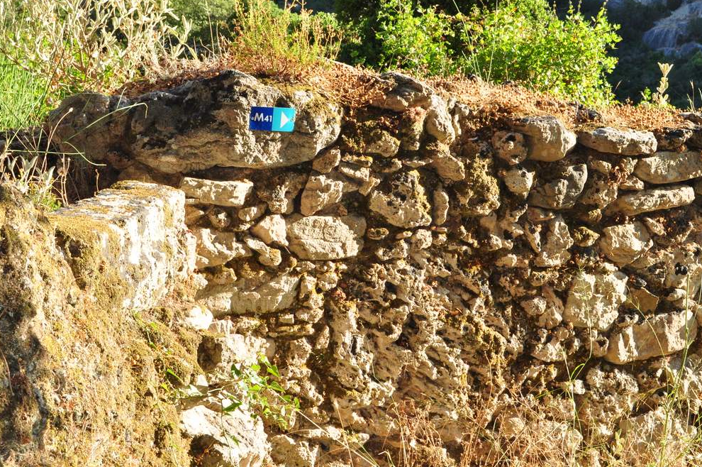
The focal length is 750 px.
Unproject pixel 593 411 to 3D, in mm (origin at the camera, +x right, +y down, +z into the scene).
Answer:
(1293, 948, 3983)

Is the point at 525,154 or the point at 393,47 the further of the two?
the point at 393,47

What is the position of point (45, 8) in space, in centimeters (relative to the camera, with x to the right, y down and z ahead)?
(-169, -125, 420)

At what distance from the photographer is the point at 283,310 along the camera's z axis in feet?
11.3

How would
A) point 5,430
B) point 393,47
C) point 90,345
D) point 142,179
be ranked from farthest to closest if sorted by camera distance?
point 393,47 > point 142,179 > point 90,345 > point 5,430

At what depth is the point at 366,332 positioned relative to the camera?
141 inches

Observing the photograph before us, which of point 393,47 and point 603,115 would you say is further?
point 393,47

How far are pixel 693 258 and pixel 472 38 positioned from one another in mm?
2324

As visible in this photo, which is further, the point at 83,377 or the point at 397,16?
the point at 397,16

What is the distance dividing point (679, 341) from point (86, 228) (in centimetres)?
321

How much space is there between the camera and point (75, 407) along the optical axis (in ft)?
6.43

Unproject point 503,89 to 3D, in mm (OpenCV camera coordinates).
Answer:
(848, -801, 4113)

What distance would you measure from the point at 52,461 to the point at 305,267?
1.72m

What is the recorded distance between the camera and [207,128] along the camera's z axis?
314 centimetres

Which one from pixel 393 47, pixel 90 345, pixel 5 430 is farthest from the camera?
pixel 393 47

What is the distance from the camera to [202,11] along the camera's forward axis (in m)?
16.2

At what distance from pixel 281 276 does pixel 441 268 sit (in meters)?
0.80

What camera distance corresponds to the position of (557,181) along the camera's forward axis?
3692 millimetres

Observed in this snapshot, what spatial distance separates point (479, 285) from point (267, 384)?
117 centimetres

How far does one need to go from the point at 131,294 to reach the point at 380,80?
160 cm

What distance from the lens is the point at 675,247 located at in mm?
4026

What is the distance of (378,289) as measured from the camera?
355 cm

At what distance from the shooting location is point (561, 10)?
21.3 m
